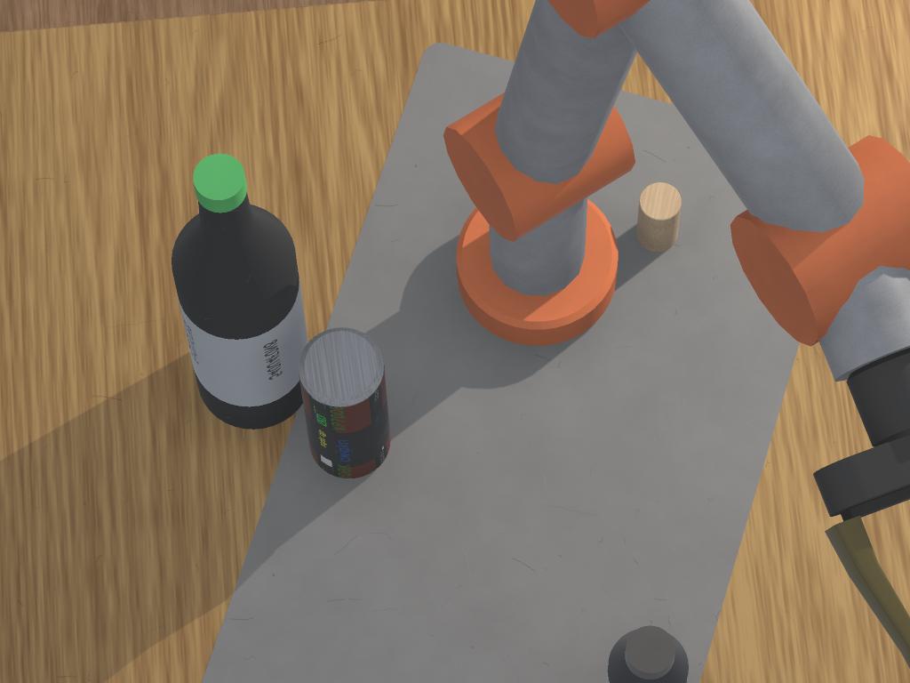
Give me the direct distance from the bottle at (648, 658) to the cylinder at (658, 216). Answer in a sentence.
The distance from the bottle at (648, 658) to the cylinder at (658, 216) is 1.1 ft.

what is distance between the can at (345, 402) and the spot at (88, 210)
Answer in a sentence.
Between the can at (345, 402) and the spot at (88, 210), the distance is 1.0 ft.

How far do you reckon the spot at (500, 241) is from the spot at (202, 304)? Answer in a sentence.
The direct distance between the spot at (500, 241) and the spot at (202, 304) works out to 0.7 ft.

